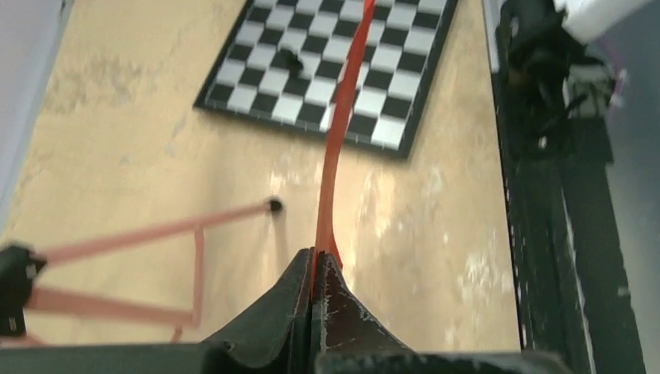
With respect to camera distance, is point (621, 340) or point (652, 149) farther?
point (652, 149)

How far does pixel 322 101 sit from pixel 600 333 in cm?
41.9

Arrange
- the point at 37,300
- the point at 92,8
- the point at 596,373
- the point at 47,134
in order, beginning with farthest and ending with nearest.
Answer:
the point at 92,8, the point at 47,134, the point at 596,373, the point at 37,300

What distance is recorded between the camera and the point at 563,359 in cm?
42.8

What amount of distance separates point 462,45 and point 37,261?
545mm

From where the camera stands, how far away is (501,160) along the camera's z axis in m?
0.520

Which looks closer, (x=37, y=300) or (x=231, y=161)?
(x=37, y=300)

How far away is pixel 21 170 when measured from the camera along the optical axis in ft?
2.166

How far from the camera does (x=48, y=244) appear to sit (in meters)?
0.603

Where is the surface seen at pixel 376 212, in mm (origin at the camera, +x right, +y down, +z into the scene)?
(57, 31, 527)

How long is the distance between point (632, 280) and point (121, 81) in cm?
74.8

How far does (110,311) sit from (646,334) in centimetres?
51.0

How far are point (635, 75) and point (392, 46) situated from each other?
308 millimetres

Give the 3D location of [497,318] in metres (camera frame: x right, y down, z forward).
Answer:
(0.182, 0.143, 0.458)

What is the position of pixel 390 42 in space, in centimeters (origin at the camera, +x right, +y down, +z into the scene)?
(8.3, -20.0, 58.9)

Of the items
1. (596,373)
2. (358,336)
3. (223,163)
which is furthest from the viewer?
(223,163)

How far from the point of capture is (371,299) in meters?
0.492

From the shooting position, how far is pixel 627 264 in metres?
0.445

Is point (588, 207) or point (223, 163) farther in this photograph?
point (223, 163)

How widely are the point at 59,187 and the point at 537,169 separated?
66.1cm

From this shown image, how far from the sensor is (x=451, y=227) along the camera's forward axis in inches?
19.82

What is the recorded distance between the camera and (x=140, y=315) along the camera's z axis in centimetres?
40.0

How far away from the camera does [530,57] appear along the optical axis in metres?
0.434
